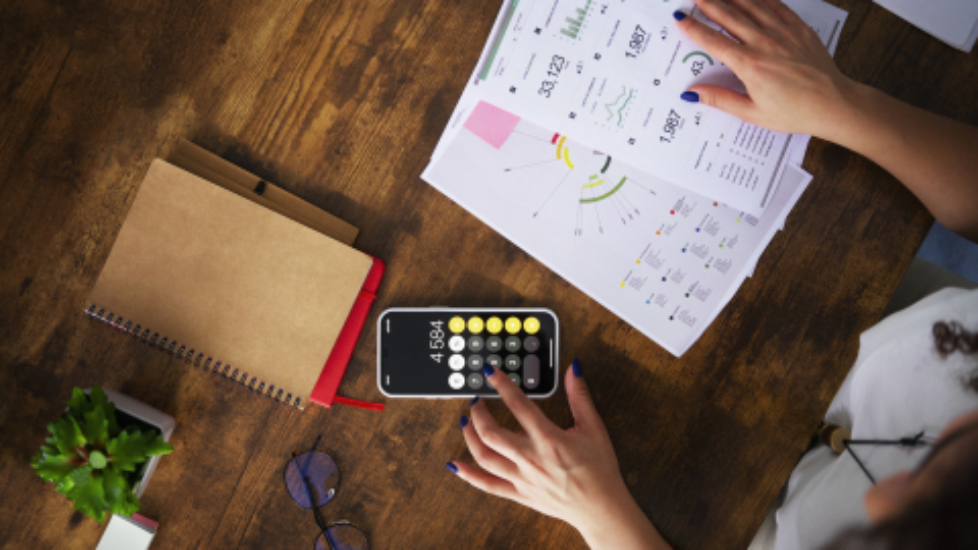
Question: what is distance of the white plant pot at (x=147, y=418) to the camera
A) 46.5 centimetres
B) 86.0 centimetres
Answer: A

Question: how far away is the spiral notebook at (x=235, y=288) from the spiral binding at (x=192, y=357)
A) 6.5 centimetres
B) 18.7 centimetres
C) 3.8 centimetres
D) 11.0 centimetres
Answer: A

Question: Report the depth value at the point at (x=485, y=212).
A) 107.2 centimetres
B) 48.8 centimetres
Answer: B

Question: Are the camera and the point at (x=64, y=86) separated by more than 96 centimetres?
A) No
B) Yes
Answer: A

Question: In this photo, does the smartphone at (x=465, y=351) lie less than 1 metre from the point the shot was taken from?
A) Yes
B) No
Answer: A

